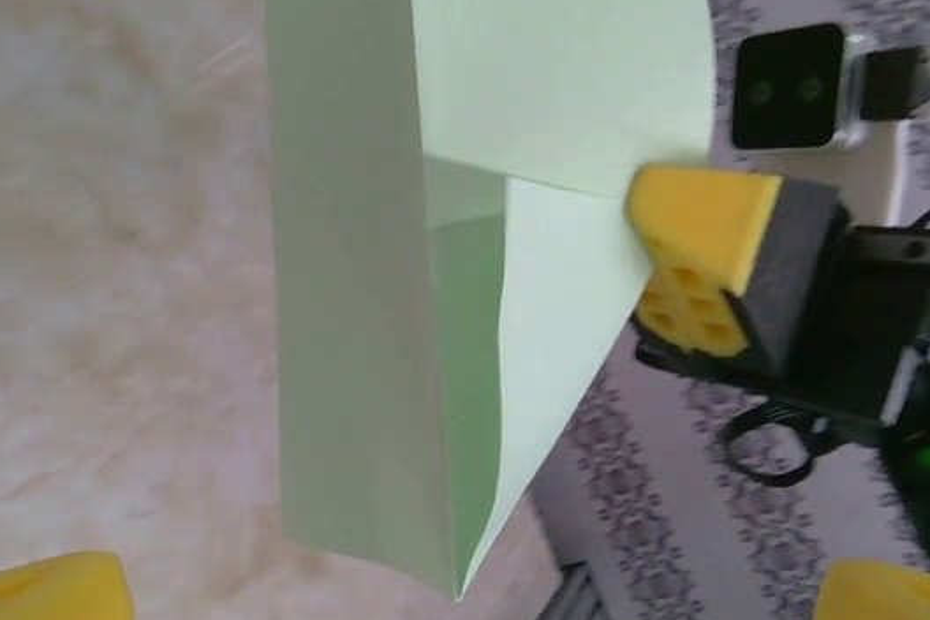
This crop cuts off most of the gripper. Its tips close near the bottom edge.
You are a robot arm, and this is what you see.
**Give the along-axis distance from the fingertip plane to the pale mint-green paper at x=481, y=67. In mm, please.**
Roughly 86 mm

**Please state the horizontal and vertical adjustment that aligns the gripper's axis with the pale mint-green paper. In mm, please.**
1 mm to the right, 59 mm up

